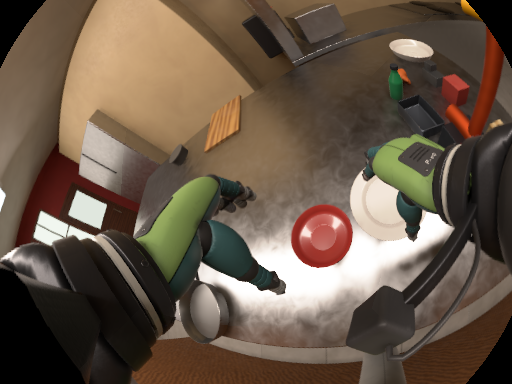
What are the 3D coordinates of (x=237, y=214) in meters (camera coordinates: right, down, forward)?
(-0.077, 0.093, 0.704)

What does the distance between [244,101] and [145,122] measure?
1213 millimetres

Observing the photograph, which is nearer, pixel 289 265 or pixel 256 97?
pixel 289 265

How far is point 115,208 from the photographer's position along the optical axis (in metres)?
2.90

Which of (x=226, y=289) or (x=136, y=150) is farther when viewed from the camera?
(x=136, y=150)

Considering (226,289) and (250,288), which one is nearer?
(250,288)

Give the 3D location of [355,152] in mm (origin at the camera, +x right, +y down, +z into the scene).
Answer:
(335, -133, 499)

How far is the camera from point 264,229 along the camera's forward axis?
1.960 ft

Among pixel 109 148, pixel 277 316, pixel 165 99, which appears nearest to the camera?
pixel 277 316

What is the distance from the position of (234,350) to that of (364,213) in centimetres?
185.4

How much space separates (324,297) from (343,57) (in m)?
1.20

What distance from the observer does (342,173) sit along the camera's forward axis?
19.82 inches

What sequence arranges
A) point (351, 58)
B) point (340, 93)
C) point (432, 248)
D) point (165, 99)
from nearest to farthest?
1. point (432, 248)
2. point (340, 93)
3. point (351, 58)
4. point (165, 99)

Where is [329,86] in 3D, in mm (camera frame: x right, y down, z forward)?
(367, -526, 688)

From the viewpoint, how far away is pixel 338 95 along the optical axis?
0.63 m

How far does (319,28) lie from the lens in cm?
81.1

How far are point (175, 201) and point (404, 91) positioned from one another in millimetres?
855

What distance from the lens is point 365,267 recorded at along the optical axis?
1.169 feet

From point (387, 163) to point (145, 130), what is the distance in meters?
2.15

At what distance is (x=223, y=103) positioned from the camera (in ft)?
4.83

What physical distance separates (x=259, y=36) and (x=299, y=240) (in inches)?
59.23

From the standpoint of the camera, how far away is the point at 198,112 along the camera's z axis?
60.19 inches

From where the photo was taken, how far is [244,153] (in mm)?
845
